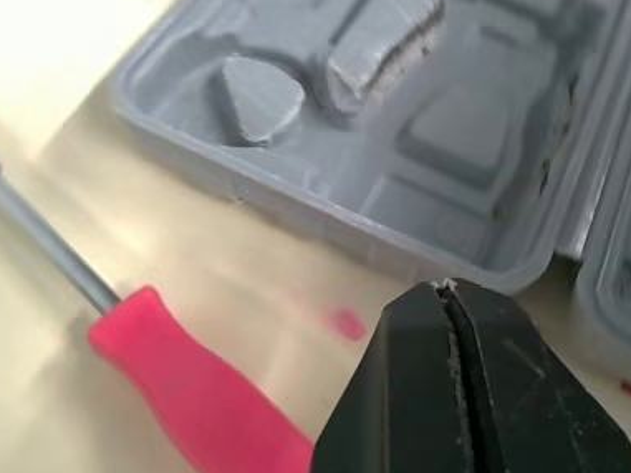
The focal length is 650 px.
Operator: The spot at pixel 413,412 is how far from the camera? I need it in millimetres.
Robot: 62
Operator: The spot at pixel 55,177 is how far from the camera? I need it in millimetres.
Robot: 187
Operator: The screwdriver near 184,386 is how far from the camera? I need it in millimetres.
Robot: 146
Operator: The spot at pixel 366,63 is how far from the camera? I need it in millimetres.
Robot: 200
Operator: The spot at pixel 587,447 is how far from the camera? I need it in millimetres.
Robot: 59
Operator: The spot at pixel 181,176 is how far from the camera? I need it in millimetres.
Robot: 187
